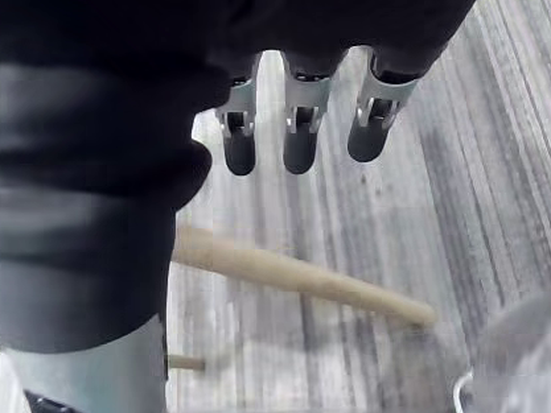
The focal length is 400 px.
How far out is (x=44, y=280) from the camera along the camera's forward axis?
4.7cm

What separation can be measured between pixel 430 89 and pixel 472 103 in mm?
58

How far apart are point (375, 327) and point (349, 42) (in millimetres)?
437

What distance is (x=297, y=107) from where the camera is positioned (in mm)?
167

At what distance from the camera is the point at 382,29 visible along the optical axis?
84 millimetres

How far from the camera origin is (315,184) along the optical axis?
0.598 meters

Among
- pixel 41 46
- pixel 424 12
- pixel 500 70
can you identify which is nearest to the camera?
pixel 41 46

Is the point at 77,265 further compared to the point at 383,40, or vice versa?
the point at 383,40

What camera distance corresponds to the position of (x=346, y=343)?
0.491 meters

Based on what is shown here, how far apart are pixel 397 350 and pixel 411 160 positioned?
0.725ft

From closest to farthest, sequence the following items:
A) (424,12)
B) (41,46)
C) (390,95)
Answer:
1. (41,46)
2. (424,12)
3. (390,95)

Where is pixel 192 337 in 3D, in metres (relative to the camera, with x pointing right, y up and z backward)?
(-0.151, -0.234, -0.697)

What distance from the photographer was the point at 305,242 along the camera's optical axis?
0.578 m

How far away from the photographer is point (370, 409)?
448mm

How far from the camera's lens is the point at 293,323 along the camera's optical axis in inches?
21.77

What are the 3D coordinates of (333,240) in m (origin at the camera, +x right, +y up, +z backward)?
(0.076, -0.046, -0.547)

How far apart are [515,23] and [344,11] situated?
479 mm

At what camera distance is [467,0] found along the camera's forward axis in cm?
9.0

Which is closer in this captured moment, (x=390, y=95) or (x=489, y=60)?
(x=390, y=95)

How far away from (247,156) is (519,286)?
0.336 m

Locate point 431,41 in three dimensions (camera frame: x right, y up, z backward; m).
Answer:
(0.034, 0.037, -0.098)

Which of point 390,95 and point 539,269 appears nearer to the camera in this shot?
point 390,95

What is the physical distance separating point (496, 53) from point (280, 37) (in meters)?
0.475
